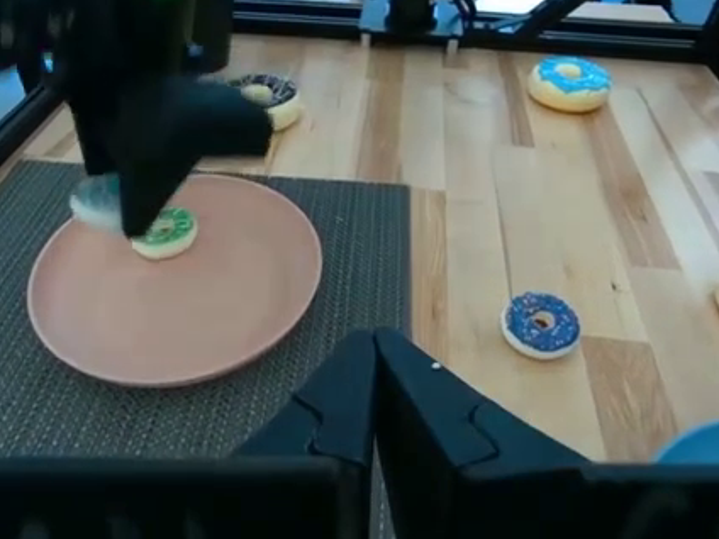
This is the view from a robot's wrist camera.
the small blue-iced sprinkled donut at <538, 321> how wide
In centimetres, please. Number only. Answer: 5.0
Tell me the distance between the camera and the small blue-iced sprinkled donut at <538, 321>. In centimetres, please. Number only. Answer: 36.1
